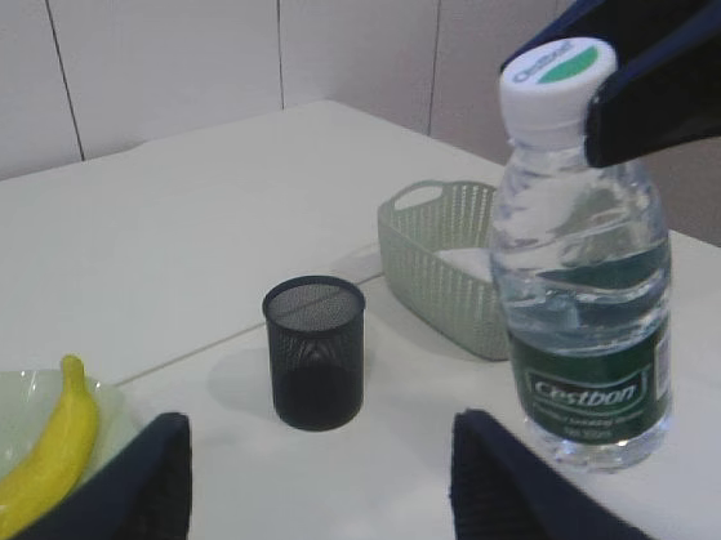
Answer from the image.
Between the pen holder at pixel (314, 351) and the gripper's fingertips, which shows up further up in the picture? the pen holder at pixel (314, 351)
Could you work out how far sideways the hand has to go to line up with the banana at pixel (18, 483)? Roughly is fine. left by 21 cm
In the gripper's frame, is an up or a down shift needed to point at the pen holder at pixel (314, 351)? down
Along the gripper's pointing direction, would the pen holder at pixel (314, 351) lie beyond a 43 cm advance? no
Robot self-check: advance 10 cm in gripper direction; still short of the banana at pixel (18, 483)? yes
